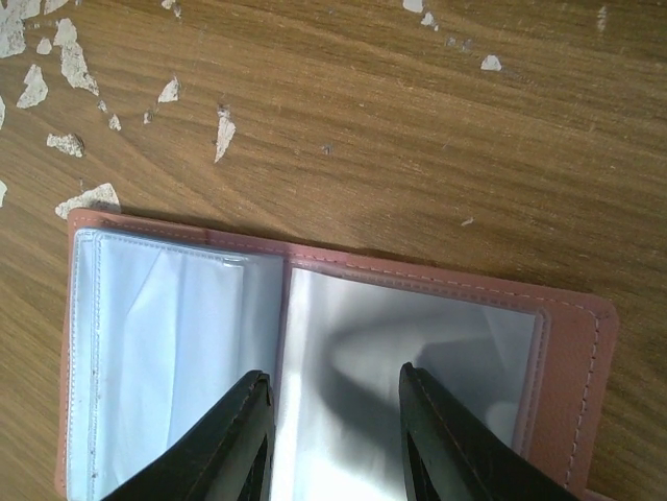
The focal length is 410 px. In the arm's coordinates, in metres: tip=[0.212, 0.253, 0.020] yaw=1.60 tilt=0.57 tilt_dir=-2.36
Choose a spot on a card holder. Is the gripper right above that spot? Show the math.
Card holder: pixel (360, 313)
Going straight down, the gripper lands at: (351, 379)
Gap right in the picture ~ 0.001 m
Gap up in the picture ~ 0.017 m
Picture right, in the arm's axes = (cos(yaw), sin(yaw)) = (cos(1.60), sin(1.60)) = (-0.029, 1.000)
Picture up, in the arm's axes = (-sin(yaw), cos(yaw)) = (-1.000, -0.029)
Move = gap right * picture right + gap up * picture up = 0.001 * (-0.029, 1.000) + 0.017 * (-1.000, -0.029) = (-0.017, 0.001) m
Target = tip + move = (0.212, 0.253) + (-0.017, 0.001) = (0.195, 0.254) m
Distance to move = sqrt((-0.017)**2 + 0.001**2) = 0.017 m
Lined up (within 0.02 m)? 0.017 < 0.02, so yes
